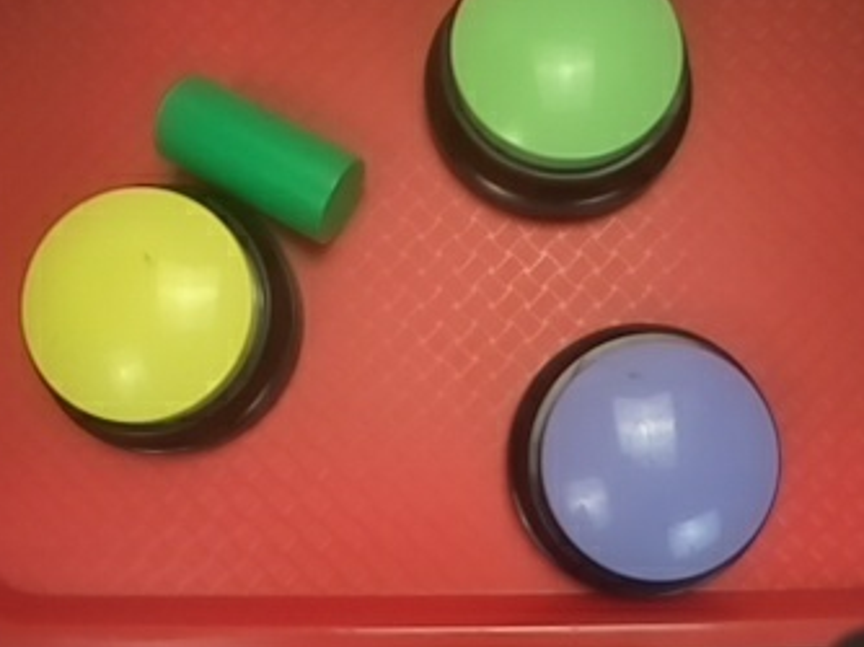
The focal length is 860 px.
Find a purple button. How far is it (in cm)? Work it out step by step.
Location: (653, 459)
Edge pixels: (523, 460), (779, 460)
Size in the image = 779 - 523 = 256 px
Actual size ≈ 7.6 cm
Distance from the camera = focal length * actual size / size in the image = 860 * 7.6 / 256 = 25.5 cm
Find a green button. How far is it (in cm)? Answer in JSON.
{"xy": [565, 60], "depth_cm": 25.0}
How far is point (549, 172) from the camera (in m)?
0.26
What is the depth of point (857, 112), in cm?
29.0
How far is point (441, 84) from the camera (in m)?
0.27
